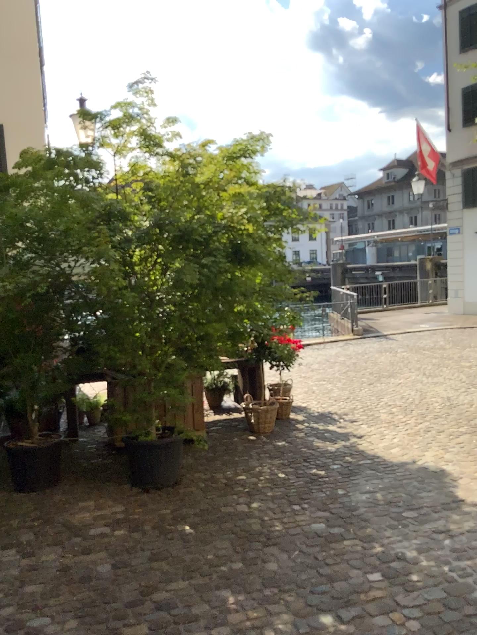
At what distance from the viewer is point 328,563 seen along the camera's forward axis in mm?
2943

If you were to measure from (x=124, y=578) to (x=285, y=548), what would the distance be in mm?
939

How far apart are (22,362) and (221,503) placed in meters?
1.92

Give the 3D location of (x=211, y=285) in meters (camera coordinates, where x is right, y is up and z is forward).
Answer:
(-0.22, 0.23, 4.03)

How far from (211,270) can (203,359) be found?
842 mm

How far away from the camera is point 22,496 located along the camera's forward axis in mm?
4207

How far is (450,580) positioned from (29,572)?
2264 mm

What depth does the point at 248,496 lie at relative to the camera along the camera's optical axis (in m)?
3.99

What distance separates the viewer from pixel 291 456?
493 cm

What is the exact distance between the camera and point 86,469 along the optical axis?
15.9 ft

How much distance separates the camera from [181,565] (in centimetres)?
299

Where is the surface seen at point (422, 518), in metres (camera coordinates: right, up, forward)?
(1.19, -1.33, 3.45)

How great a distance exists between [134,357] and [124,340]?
7.4 inches

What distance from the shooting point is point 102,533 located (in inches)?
136

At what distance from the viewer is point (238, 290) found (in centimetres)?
408

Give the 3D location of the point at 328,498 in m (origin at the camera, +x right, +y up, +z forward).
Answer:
(0.65, -1.34, 3.87)

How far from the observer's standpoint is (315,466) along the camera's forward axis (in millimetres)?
4621
